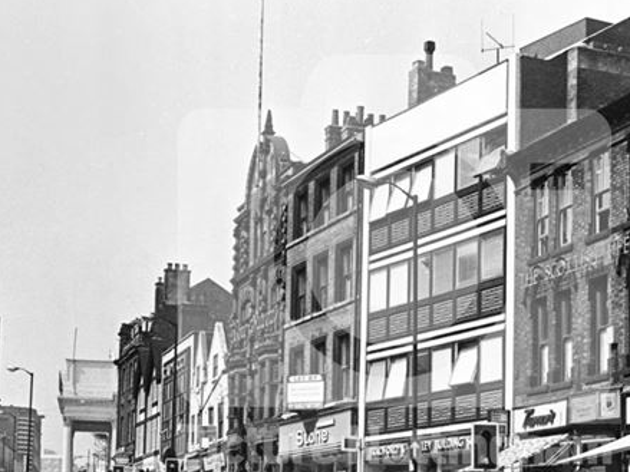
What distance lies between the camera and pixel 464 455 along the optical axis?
5053cm

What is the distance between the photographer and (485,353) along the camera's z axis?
49.8 metres

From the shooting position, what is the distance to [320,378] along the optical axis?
61351 mm

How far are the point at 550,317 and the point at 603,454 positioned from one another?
380 inches

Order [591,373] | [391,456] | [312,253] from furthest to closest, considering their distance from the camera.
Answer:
[312,253] → [391,456] → [591,373]

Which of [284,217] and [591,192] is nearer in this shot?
[591,192]

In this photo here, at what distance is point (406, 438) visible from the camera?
2162 inches

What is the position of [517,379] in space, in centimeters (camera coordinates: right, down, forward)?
(595, 422, 4745)

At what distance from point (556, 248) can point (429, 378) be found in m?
9.82

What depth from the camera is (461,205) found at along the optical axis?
51796mm

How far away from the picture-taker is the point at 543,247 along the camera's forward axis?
4633 centimetres

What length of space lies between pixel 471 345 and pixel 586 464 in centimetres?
847

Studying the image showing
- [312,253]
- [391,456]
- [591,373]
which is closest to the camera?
[591,373]

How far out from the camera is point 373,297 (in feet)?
192

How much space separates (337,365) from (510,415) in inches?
610

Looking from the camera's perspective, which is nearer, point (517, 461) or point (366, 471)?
point (517, 461)

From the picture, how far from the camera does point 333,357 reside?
206ft

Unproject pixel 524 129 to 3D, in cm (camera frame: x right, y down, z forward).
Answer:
(629, -319, 4857)

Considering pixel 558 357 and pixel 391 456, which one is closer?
pixel 558 357

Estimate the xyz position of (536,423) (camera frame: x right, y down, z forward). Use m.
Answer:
(6.22, 5.30, 45.41)

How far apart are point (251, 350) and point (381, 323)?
17878 millimetres

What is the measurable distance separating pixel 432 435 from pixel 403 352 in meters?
4.24

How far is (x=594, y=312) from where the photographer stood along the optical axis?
43.0 m
